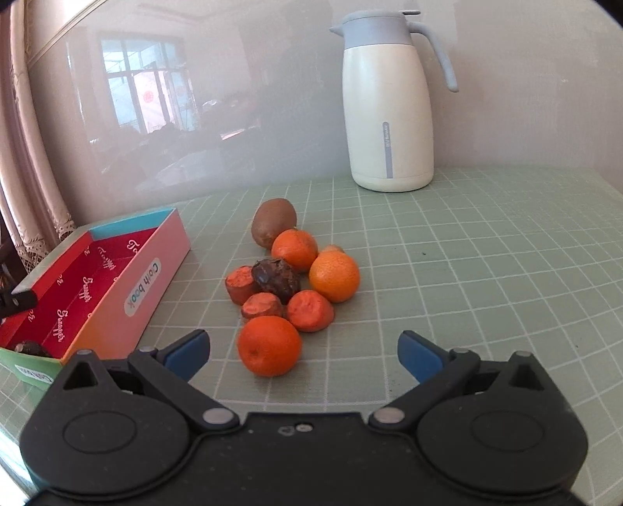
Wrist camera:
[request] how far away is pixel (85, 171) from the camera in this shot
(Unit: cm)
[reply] About 52.9cm.
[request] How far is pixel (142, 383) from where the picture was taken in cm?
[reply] About 7.1cm.
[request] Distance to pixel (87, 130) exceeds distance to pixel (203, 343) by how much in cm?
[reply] About 35.4cm.
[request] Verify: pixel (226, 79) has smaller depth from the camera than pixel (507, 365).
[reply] No.
